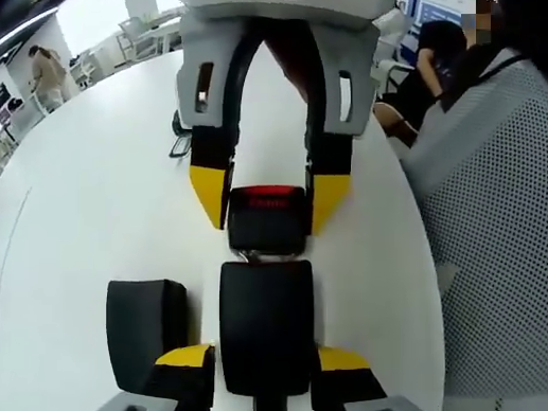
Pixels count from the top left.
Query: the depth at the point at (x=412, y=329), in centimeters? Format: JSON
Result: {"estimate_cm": 12.2}
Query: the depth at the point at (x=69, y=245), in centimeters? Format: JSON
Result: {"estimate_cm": 16.4}
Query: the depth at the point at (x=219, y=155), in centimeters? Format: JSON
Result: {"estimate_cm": 12.2}
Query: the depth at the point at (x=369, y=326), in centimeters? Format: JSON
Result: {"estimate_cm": 12.6}
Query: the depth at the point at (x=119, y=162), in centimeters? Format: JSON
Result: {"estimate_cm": 21.9}
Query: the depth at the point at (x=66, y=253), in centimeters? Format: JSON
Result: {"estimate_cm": 15.9}
